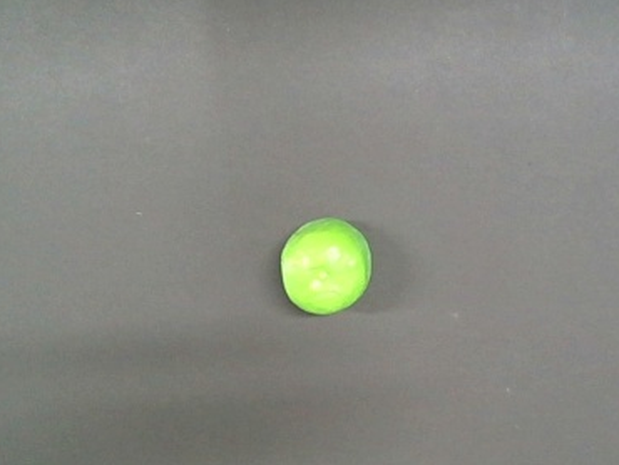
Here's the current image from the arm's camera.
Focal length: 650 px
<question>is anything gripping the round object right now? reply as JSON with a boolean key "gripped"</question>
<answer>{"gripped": false}</answer>
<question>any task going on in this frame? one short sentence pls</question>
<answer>No action is visible; a single object is just resting on a plain surface, possibly waiting to be picked up.</answer>
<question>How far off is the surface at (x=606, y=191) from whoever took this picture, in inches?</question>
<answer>21.3 inches.</answer>
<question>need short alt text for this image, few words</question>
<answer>Round bright green object on grey surface</answer>
